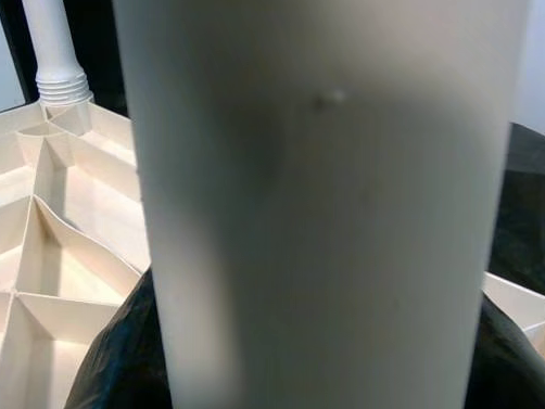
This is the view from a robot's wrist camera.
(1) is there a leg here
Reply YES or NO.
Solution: YES
